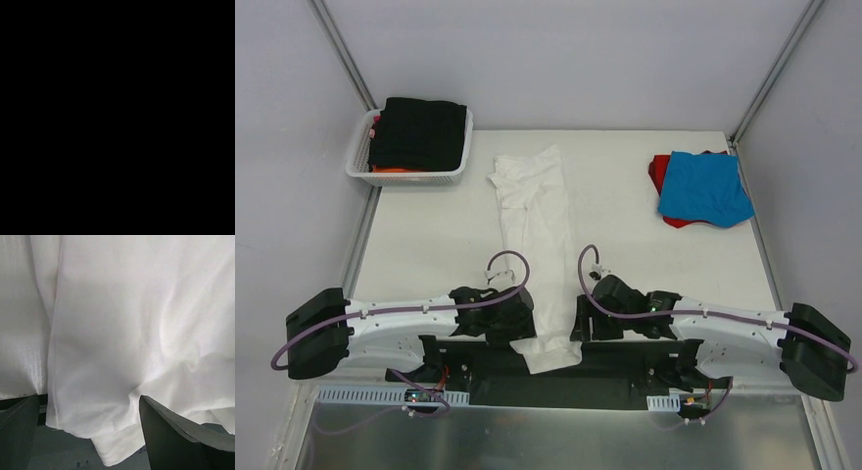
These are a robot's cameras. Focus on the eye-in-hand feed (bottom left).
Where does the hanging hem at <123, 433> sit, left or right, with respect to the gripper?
Right.
